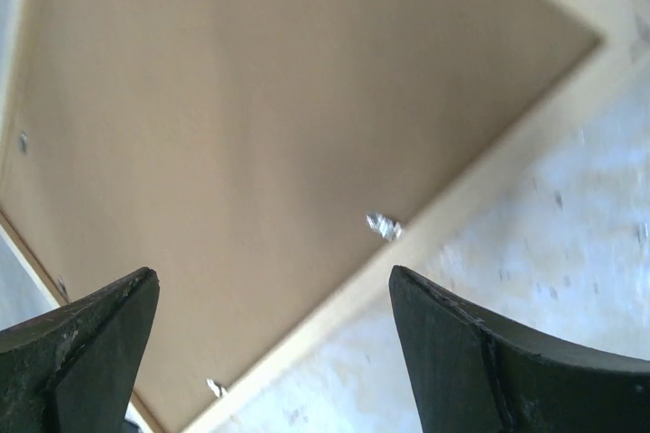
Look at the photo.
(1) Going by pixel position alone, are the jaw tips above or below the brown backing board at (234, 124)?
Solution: below
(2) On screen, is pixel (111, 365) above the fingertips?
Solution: no
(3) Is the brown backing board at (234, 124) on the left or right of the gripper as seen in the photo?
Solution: left
